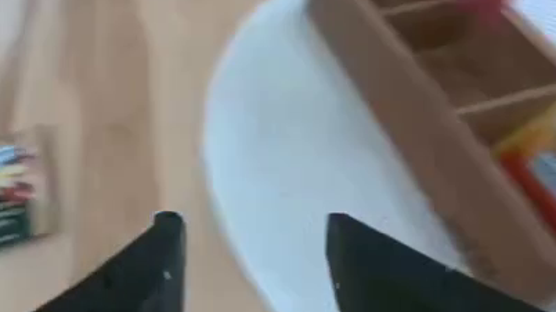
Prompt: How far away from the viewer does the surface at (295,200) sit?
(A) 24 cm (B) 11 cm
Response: A

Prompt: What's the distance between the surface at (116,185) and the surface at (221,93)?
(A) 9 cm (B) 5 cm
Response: A

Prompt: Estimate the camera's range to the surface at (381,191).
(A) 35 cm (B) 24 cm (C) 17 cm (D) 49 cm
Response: B

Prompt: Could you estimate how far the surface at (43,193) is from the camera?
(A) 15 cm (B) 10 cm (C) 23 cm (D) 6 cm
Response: C

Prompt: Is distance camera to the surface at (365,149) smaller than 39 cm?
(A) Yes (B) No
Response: A

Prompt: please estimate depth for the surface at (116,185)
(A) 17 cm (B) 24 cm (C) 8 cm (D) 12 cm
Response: B

